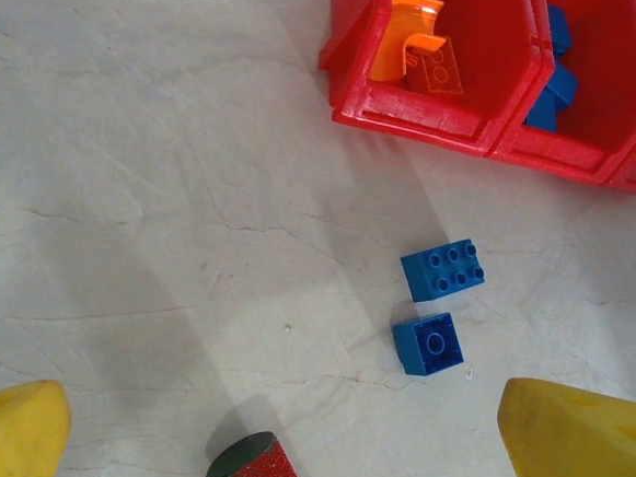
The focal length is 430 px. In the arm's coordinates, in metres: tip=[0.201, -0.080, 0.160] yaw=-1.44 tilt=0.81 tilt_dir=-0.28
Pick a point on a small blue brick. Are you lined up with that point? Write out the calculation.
Small blue brick: at (442, 271)
Spot straight below the gripper: (174, 378)
Error right in the image ≈ 0.165 m
Error up in the image ≈ 0.064 m
Image right, in the arm's axes = (cos(yaw), sin(yaw)) = (cos(-1.44), sin(-1.44)) = (0.130, -0.991)
Image up, in the arm's axes = (-sin(yaw), cos(yaw)) = (0.991, 0.130)
Move = error right · image right + error up · image up = 0.165 · (0.130, -0.991) + 0.064 · (0.991, 0.130) = (0.085, -0.155) m
Target = tip + move = (0.201, -0.080) + (0.085, -0.155) = (0.286, -0.235) m
Distance to move = √(0.085² + (-0.155)²) = 0.177 m
Lined up (within 0.02 m)? 0.177 ≥ 0.02, so no
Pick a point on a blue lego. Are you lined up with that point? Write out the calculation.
Blue lego: at (562, 39)
Spot straight below the gripper: (174, 378)
Error right in the image ≈ 0.299 m
Error up in the image ≈ 0.268 m
Image right, in the arm's axes = (cos(yaw), sin(yaw)) = (cos(-1.44), sin(-1.44)) = (0.130, -0.991)
Image up, in the arm's axes = (-sin(yaw), cos(yaw)) = (0.991, 0.130)
Move = error right · image right + error up · image up = 0.299 · (0.130, -0.991) + 0.268 · (0.991, 0.130) = (0.304, -0.261) m
Target = tip + move = (0.201, -0.080) + (0.304, -0.261) = (0.505, -0.341) m
Distance to move = √(0.304² + (-0.261)²) = 0.401 m
Lined up (within 0.02 m)? 0.401 ≥ 0.02, so no
